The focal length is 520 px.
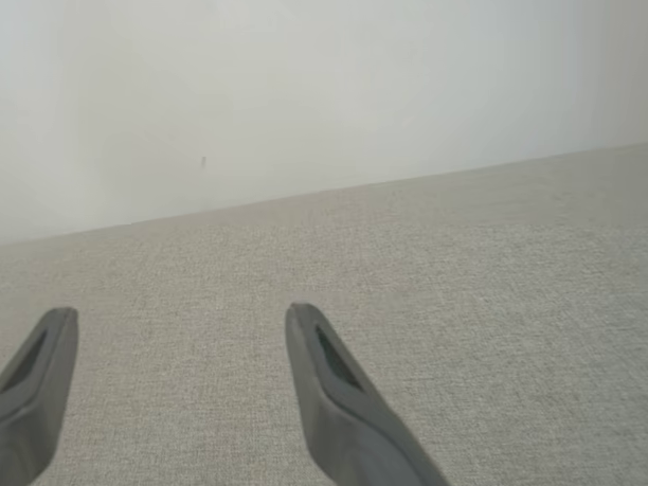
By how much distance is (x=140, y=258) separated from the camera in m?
0.380

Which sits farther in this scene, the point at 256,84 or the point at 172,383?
the point at 256,84

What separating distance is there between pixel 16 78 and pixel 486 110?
1.693 ft

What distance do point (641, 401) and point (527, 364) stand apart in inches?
1.67

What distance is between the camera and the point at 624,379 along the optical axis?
242mm

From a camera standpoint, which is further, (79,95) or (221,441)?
(79,95)

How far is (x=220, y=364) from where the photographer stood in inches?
10.34

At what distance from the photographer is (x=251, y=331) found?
0.933 feet

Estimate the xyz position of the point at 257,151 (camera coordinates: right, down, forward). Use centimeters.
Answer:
(-7.7, -10.6, 61.1)

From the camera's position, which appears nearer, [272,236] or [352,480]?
[352,480]

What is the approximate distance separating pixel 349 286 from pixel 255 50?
0.348m

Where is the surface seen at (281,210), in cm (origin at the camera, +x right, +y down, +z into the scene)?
(-3.6, -2.8, 43.9)

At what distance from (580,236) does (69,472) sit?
312 millimetres

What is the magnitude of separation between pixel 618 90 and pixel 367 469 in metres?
0.636

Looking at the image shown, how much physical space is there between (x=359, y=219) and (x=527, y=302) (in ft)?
0.462

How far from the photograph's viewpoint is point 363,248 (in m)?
0.355

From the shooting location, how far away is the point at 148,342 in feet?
0.927

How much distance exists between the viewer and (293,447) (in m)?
0.217

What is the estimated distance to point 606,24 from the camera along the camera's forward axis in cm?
58.5

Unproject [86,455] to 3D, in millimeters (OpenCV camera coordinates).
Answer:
(-109, 99, 216)

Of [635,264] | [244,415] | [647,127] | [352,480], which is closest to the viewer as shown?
[352,480]

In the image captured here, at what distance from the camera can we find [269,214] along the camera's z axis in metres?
0.434

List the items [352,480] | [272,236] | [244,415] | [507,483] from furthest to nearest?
[272,236]
[244,415]
[507,483]
[352,480]
